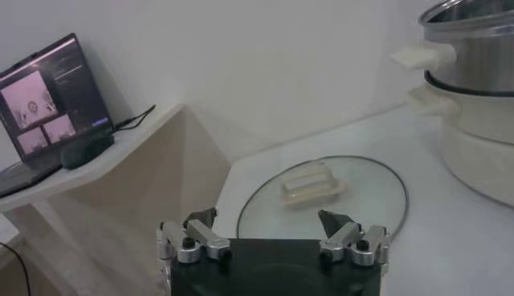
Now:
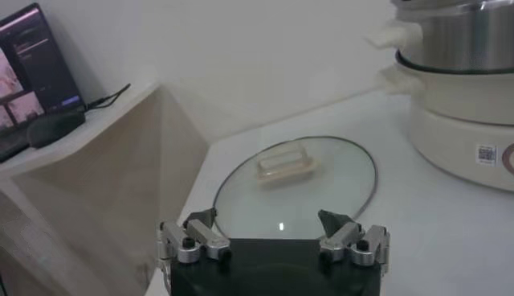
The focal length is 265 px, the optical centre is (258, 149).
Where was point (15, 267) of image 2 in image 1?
[44, 282]
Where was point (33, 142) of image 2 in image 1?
[66, 164]
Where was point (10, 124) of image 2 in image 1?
[45, 144]
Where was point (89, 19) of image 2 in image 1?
[119, 46]
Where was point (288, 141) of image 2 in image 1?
[311, 161]
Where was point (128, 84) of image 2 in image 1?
[154, 105]
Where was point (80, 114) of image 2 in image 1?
[109, 136]
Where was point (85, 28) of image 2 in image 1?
[115, 54]
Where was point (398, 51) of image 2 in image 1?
[428, 71]
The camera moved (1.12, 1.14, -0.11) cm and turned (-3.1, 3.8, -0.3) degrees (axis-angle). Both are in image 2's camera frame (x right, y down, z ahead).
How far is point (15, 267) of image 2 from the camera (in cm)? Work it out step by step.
In image 1: (44, 282)
Lens distortion: small
With the camera's turn undone = (44, 282) rotated by (3.1, -3.8, 0.3) degrees = (19, 270)
Parallax in x = 19 - 15 = 4 px, too small to triangulate
Depth by eye ≈ 86.1 cm
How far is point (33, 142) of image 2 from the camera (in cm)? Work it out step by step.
In image 1: (66, 164)
Lens distortion: small
With the camera's turn undone = (66, 164) rotated by (3.1, -3.8, 0.3) degrees = (38, 149)
Parallax in y = 149 - 142 = 7 px, too small to triangulate
Depth by eye ≈ 44.1 cm
